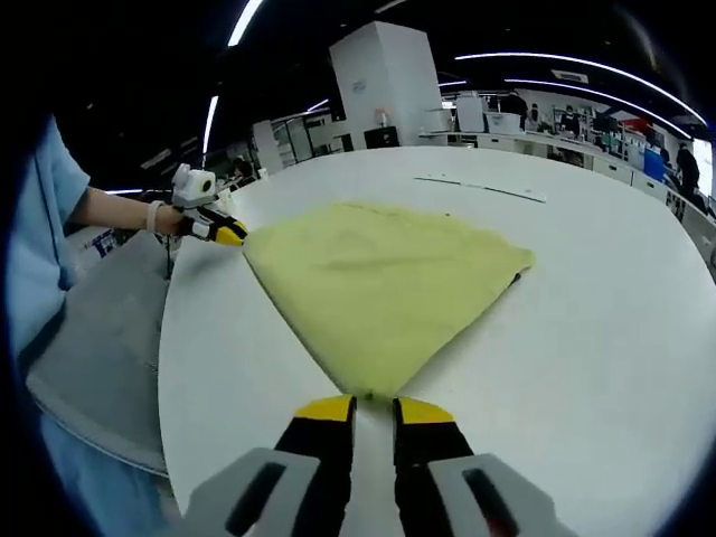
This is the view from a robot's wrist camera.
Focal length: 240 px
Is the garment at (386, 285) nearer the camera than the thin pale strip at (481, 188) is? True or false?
True.
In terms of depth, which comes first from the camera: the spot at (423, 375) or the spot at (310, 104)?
The spot at (423, 375).
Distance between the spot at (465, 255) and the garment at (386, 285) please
0.083 meters.
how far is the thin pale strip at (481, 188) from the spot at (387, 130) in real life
2.515 meters.
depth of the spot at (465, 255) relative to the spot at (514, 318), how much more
0.060 meters.
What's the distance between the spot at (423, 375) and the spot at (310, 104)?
6.456 meters.
